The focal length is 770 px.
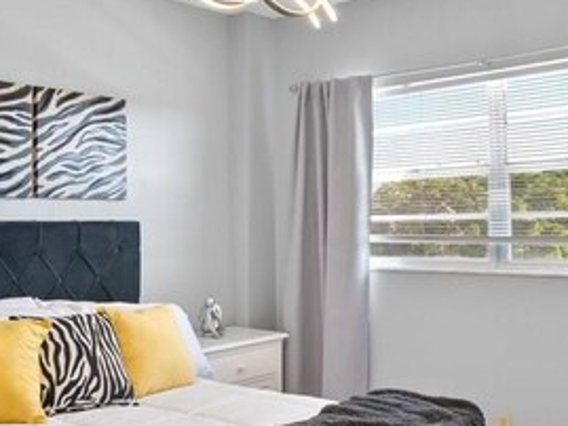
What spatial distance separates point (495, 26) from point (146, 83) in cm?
182

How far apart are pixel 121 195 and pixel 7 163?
678 mm

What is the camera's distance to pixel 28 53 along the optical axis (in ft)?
11.7

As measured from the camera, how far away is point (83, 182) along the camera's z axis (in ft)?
12.4

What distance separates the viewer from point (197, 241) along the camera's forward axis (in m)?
4.39

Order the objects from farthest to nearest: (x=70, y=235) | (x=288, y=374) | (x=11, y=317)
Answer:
(x=288, y=374), (x=70, y=235), (x=11, y=317)

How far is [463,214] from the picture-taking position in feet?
13.1

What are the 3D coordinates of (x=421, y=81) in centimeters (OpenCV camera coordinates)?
(72, -70, 410)

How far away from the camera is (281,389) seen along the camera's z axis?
4390 millimetres

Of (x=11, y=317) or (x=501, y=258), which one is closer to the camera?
(x=11, y=317)

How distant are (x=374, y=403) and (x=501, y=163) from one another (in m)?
1.74

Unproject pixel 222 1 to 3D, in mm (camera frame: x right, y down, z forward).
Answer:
(-219, -746, 2694)

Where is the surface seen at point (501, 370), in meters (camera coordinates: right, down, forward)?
(1.05, 0.76, 3.79)

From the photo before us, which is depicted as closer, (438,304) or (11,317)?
(11,317)

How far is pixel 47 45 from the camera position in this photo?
365cm

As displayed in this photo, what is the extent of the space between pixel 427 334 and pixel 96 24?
2.34 m

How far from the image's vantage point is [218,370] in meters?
3.86

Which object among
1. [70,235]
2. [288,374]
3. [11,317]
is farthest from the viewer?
[288,374]

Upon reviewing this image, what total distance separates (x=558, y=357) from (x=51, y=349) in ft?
7.50

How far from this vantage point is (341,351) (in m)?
4.22

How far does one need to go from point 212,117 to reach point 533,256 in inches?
76.8

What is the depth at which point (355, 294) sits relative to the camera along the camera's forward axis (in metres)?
4.20
